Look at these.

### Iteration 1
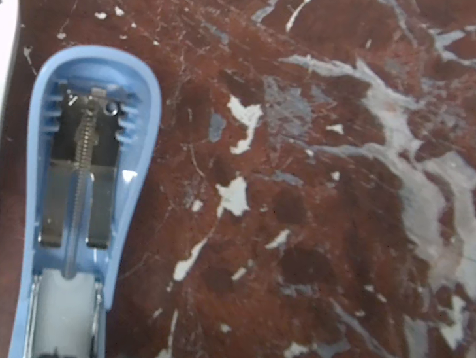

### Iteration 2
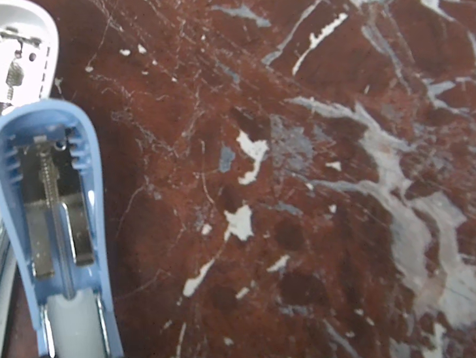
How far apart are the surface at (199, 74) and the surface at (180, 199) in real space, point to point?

4.3 centimeters

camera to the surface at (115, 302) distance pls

13.8 centimeters

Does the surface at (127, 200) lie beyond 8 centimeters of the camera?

Yes

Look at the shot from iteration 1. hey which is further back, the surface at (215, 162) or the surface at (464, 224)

The surface at (464, 224)

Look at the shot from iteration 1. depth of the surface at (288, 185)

14.5 centimeters

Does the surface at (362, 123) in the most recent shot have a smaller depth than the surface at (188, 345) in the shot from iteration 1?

No

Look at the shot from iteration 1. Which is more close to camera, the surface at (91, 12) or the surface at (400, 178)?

The surface at (91, 12)

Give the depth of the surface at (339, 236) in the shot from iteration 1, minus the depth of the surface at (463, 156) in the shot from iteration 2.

-3.9 centimeters

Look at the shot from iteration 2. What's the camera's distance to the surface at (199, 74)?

16.1 centimeters

